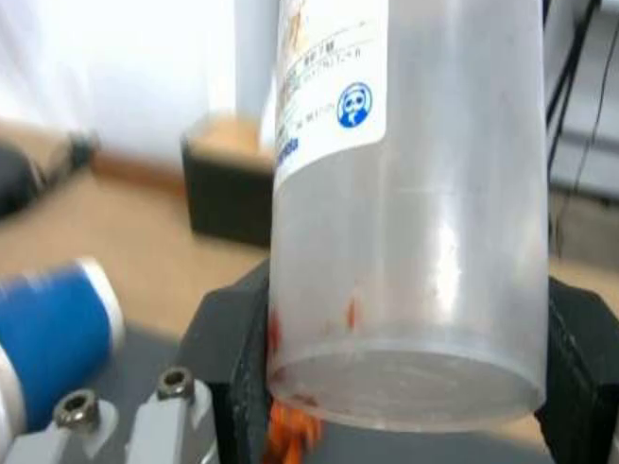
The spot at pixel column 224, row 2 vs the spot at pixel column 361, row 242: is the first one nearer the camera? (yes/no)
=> no
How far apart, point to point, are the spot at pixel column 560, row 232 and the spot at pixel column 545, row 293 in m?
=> 2.171 m
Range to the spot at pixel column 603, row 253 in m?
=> 1.886 m
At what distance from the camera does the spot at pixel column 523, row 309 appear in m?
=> 0.083 m
